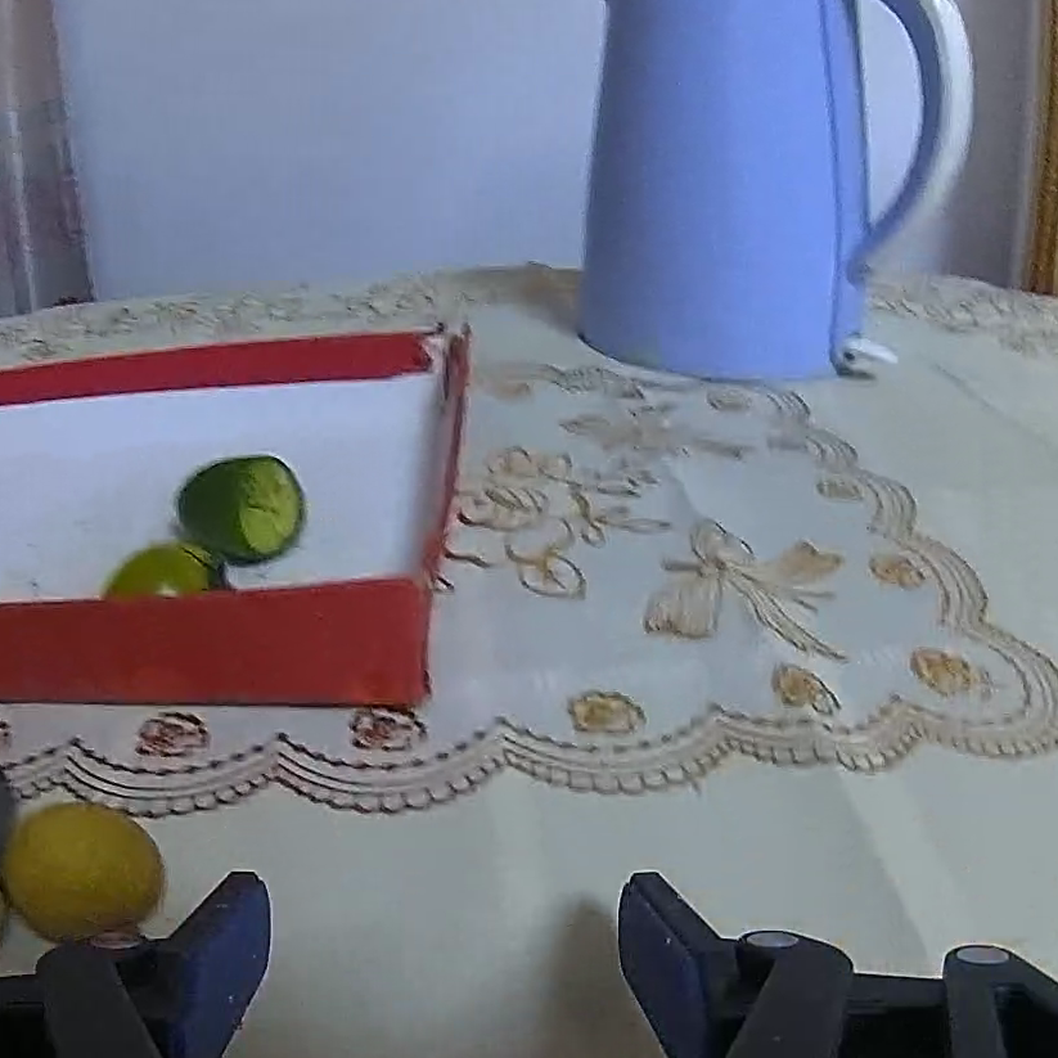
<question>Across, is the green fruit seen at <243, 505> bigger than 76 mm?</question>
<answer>no</answer>
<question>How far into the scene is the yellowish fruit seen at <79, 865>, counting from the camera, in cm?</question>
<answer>16.0 cm</answer>
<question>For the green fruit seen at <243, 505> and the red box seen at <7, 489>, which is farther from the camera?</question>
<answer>the red box</answer>
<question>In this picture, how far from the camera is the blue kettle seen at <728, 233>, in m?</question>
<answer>0.396 m</answer>
